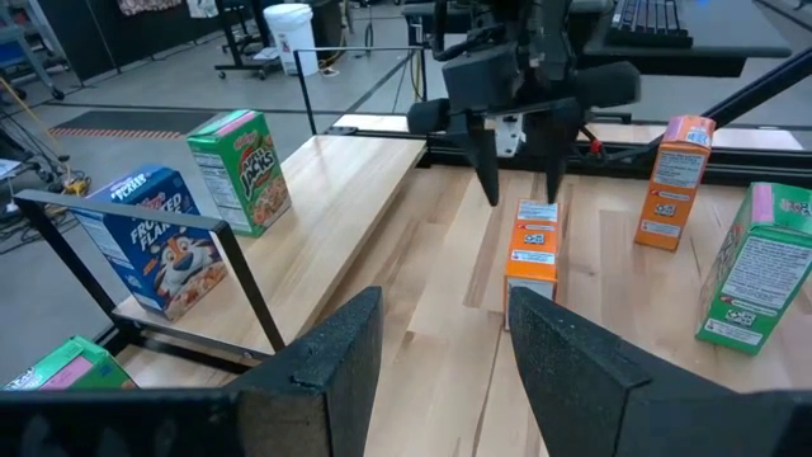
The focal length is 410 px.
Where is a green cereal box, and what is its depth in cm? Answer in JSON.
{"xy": [230, 144], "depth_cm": 40.7}
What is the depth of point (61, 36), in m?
4.037
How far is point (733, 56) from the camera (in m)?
0.773
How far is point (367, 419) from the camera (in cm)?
8.9
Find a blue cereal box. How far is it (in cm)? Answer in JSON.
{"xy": [165, 259], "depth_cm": 35.1}
